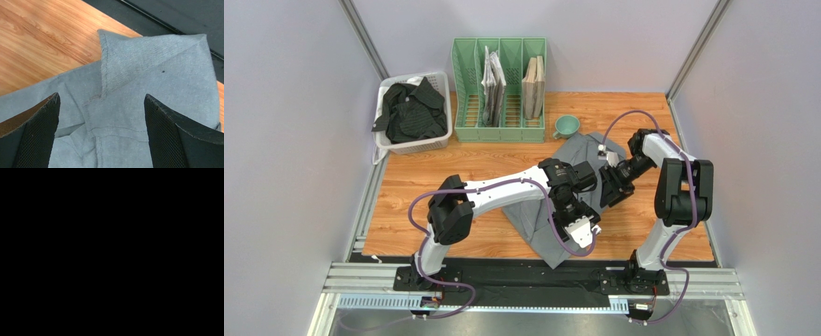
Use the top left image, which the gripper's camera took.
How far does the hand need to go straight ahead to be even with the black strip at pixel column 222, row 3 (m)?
0.111
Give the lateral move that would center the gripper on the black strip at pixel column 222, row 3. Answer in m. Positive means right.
0.128
